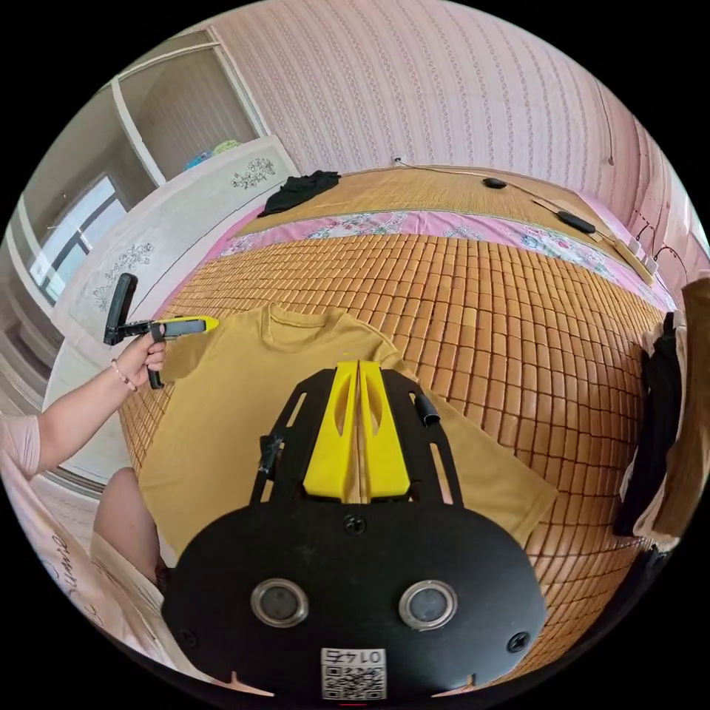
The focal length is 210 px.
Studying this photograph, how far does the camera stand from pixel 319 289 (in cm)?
45.3

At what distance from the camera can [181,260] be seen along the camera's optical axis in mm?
889

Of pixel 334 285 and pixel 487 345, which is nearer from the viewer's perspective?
pixel 487 345

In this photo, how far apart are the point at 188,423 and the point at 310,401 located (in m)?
0.442

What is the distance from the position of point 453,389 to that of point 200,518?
46.4 centimetres

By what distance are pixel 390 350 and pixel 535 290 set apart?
1.071 ft

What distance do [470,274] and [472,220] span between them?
0.991 feet

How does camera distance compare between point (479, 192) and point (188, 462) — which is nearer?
point (188, 462)

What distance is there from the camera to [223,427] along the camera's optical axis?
0.324 m

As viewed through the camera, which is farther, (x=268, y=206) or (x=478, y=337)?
(x=268, y=206)

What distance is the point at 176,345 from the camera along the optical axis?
21.22 inches

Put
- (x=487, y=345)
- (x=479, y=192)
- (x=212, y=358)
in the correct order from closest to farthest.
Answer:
(x=487, y=345), (x=212, y=358), (x=479, y=192)

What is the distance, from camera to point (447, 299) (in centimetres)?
34.2

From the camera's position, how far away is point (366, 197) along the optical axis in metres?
0.759

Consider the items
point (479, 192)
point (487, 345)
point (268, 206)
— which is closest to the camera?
point (487, 345)

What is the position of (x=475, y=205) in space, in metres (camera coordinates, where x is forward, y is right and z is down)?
(0.534, 0.424, -0.539)

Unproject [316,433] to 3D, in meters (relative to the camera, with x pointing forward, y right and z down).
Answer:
(0.076, -0.015, 0.028)

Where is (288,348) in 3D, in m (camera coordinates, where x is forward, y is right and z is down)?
(0.377, -0.123, -0.022)

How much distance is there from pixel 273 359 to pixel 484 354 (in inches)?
14.16

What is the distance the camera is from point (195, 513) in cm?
24.2

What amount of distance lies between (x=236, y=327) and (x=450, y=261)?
0.525 meters

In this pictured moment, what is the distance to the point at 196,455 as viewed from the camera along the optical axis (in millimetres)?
305

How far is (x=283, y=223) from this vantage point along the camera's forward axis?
2.768 ft
